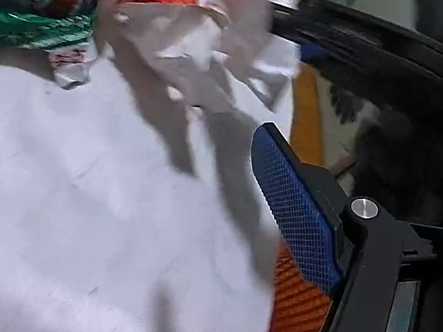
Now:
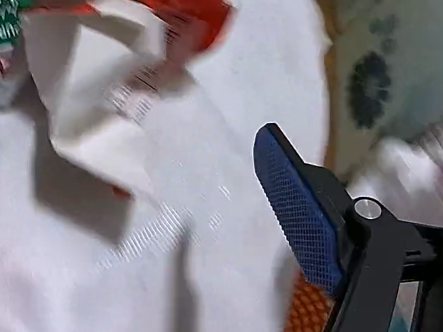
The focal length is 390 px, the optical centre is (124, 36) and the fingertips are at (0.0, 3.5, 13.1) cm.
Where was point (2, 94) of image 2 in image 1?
[82, 73]
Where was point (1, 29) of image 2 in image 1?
[82, 33]
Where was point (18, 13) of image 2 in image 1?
[90, 25]
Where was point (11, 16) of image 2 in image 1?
[86, 26]
